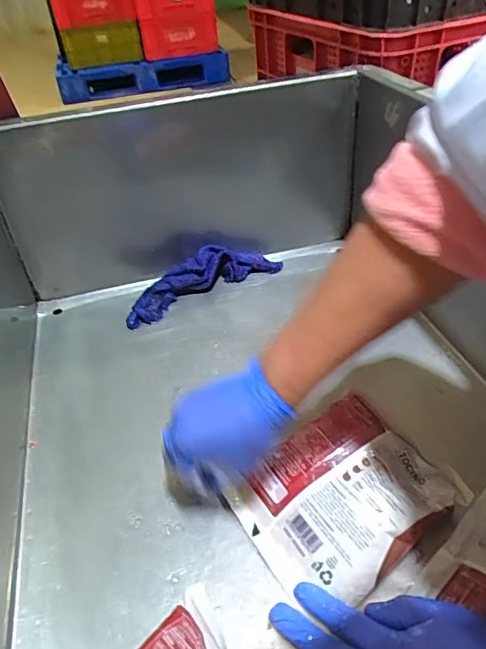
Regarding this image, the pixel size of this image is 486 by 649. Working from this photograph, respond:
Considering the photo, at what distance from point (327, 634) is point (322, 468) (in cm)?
12.0

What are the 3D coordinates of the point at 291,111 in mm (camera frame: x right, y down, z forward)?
(59, -260, 604)

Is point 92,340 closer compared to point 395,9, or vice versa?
point 92,340

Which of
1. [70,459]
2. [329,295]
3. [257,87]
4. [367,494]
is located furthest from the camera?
[257,87]

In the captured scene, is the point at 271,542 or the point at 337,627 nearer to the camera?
the point at 337,627

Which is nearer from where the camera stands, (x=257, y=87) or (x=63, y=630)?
(x=63, y=630)

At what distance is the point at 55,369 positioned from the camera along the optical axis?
56.4 cm

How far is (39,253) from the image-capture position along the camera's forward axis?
25.80 inches

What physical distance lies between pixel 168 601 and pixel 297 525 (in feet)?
0.370

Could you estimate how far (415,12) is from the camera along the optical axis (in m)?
0.753

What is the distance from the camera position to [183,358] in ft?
1.902

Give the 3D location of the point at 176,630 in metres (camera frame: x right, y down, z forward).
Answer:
(-0.044, 0.204, 0.331)

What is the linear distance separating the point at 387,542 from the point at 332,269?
0.698ft

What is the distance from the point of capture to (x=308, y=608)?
0.358 metres

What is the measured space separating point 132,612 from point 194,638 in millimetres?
64

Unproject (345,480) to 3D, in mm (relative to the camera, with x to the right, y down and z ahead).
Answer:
(84, 129, 409)

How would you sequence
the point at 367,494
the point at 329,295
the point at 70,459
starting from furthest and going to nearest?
the point at 70,459, the point at 367,494, the point at 329,295

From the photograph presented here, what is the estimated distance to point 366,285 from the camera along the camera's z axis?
318mm

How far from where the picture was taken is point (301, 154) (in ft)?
2.146

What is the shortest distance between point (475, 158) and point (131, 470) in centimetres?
38.1

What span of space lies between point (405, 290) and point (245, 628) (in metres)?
0.265

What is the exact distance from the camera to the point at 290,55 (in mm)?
989

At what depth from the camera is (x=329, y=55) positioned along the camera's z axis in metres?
0.891
